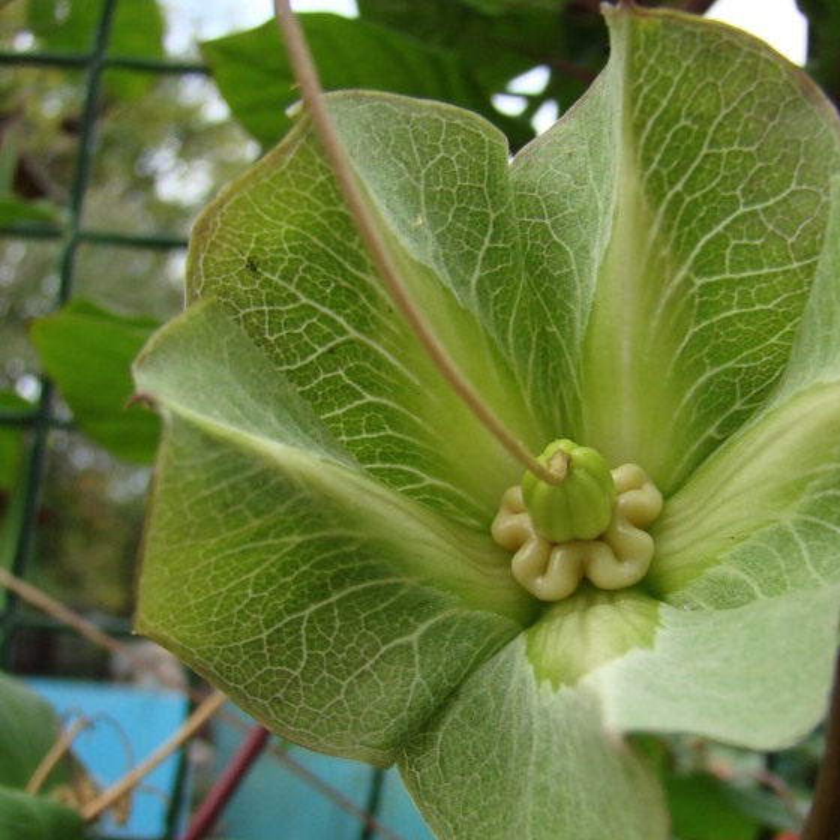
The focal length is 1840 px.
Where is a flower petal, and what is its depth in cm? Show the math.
Location: (696, 233)
Edge pixels: (669, 494), (714, 26)
Span in the image = sqrt((714 - 669)^2 + (494 - 26)^2) = 470 px
Physical span ≈ 3.1 cm
Distance = focal length * physical span / span in the image = 1840 * 3.1 / 470 = 12.1 cm
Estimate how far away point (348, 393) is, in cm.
12.6
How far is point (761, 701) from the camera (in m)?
0.102
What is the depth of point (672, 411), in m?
0.129
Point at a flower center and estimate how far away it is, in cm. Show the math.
Location: (578, 524)
Edge pixels: (501, 546), (660, 497)
Span in the image = sqrt((660 - 501)^2 + (546 - 497)^2) = 166 px
Physical span ≈ 1.2 cm
Distance = focal length * physical span / span in the image = 1840 * 1.2 / 166 = 13.3 cm
